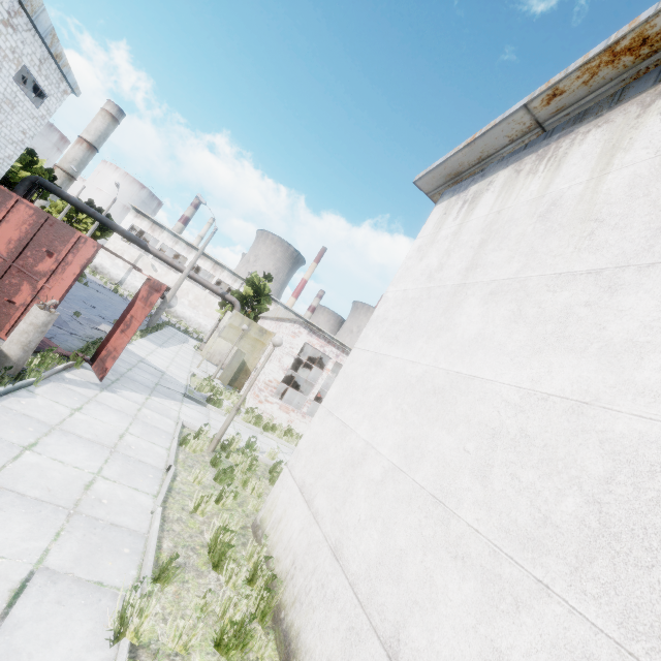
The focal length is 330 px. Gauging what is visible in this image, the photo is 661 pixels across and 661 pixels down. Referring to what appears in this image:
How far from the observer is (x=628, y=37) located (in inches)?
155

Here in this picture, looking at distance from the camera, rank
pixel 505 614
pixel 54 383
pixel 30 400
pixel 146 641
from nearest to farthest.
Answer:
pixel 505 614, pixel 146 641, pixel 30 400, pixel 54 383

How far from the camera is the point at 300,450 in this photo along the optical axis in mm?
6285

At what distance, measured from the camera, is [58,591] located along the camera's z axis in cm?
315

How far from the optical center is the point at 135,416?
8.04 meters

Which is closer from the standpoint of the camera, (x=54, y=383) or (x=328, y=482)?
(x=328, y=482)

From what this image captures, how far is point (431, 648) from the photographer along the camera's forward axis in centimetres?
262

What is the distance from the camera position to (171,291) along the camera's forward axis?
24.4m

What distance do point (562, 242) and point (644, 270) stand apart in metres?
1.05

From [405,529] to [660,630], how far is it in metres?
1.98

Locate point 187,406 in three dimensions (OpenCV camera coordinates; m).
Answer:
(-4.83, 2.56, 11.16)

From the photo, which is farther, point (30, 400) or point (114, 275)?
point (114, 275)

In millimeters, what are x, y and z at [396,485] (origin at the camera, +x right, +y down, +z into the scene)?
(762, 1807, 3842)

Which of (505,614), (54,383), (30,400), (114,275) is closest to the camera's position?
(505,614)

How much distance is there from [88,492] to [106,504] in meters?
0.33

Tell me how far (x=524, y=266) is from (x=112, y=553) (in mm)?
6077

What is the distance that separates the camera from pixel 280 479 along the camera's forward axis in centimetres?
630

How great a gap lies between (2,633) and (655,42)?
8701 mm

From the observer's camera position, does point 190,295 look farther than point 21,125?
Yes

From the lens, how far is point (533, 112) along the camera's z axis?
513 cm

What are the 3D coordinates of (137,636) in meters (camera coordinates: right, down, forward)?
(-1.74, 2.76, 2.98)

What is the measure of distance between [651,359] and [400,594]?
2.90 meters

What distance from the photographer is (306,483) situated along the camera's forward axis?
5.47m
